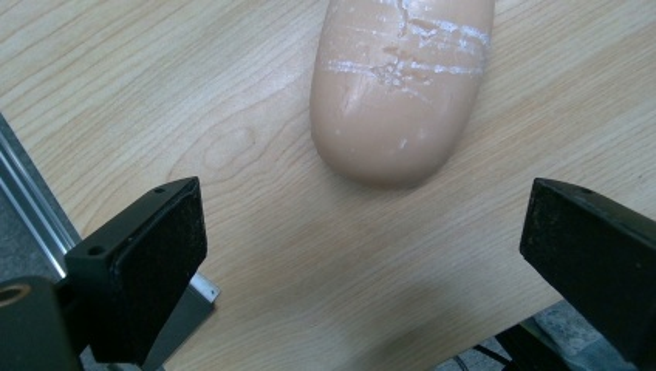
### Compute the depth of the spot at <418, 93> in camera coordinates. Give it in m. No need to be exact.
Approximately 0.11 m.

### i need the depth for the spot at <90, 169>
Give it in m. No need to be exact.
Approximately 0.15 m.

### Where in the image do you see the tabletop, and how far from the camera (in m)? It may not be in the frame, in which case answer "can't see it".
<256, 101>, 0.14 m

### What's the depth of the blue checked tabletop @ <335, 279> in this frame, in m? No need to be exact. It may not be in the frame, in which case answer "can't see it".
can't see it

